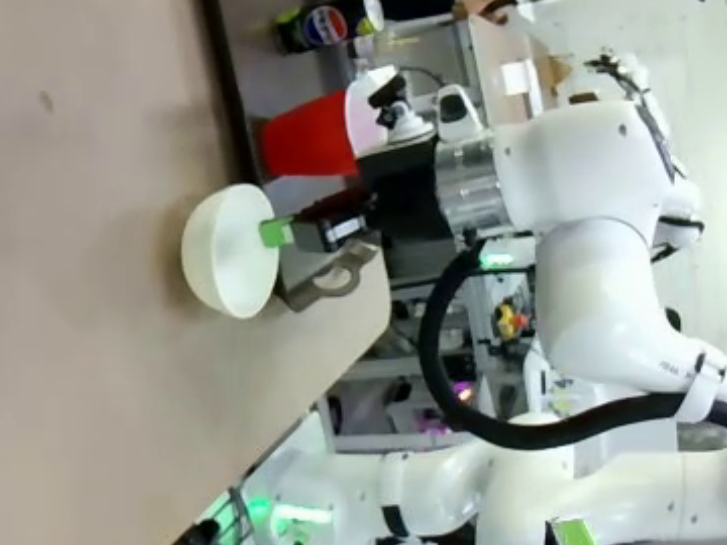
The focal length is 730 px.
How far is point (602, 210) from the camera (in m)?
0.53
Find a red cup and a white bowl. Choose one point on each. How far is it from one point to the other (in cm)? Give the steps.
Red cup: pixel (301, 142), depth ≈ 72.3 cm
White bowl: pixel (229, 267), depth ≈ 60.4 cm
Offset across the image ≈ 13.8 cm
Depth offset = 72.3 − 60.4 = 11.9 cm
Distance = √(offset across the image² + depth offset²) = √(13.8² + 11.9²) = 18.2 cm
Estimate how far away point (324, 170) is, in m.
0.73
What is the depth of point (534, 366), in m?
2.47
